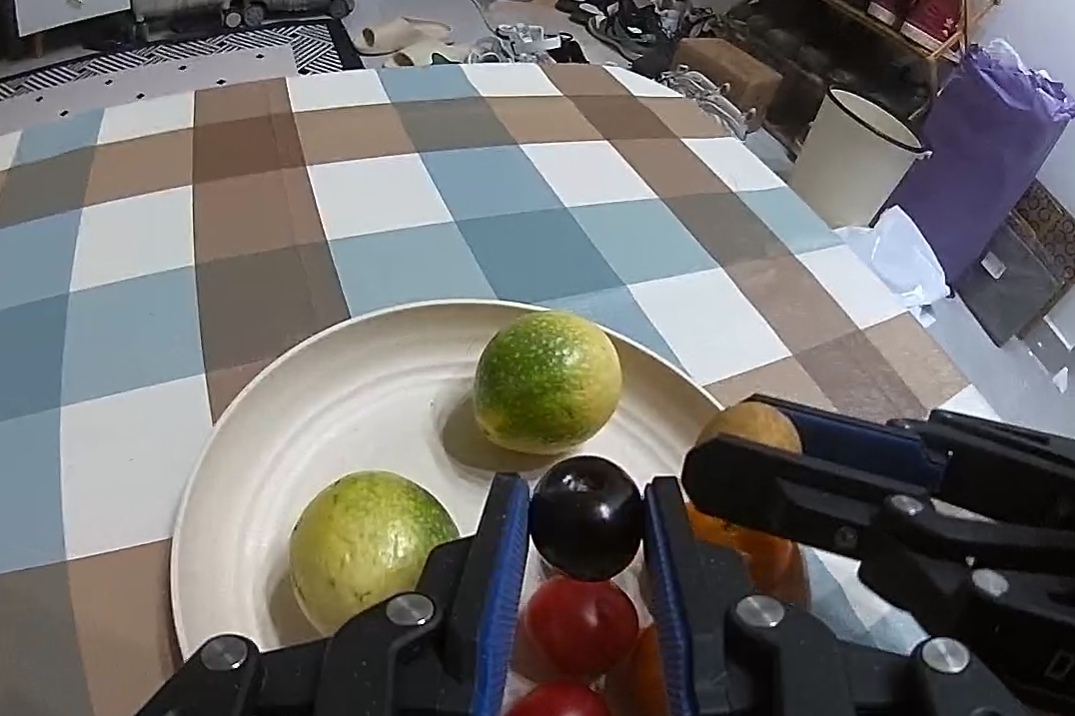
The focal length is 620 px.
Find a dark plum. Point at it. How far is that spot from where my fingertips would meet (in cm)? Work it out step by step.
Where the fingertips would meet: at (583, 496), depth ≈ 13.1 cm
Dark plum: at (586, 518), depth ≈ 11.8 cm
Forward = object depth - fingertip depth = 11.8 - 13.1 = -1.3 cm
Right of the fingertips ≈ 0.1 cm
Down from the fingertips ≈ 0.1 cm
Distance = √(forward² + right² + down²) = √((-1.3)² + 0.1² + 0.1²) = 1.3 cm
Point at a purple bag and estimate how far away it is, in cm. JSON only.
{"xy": [993, 148], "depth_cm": 104.8}
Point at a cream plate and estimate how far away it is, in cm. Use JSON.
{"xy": [322, 427], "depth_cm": 19.5}
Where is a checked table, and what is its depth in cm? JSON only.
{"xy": [102, 268], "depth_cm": 21.9}
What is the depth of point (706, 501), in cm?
13.0
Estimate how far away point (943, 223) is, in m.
1.210
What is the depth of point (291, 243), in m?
0.263
